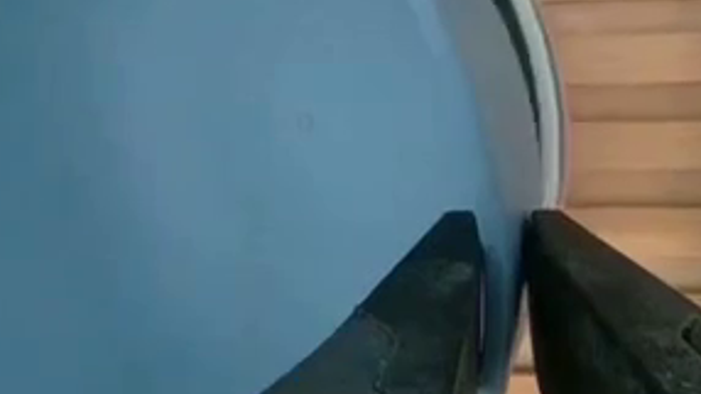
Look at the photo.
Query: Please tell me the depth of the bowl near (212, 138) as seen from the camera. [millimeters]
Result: The bowl near (212, 138) sits about 178 millimeters away.
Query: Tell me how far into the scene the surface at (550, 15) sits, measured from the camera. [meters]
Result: About 0.243 meters from the camera.
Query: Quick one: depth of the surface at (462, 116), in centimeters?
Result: Depth: 9.5 centimeters.
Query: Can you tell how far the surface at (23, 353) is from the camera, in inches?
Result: Its depth is about 6.8 inches.
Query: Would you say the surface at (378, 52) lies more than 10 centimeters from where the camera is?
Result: yes
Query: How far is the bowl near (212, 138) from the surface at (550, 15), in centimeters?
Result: Somewhere around 12.2 centimeters.
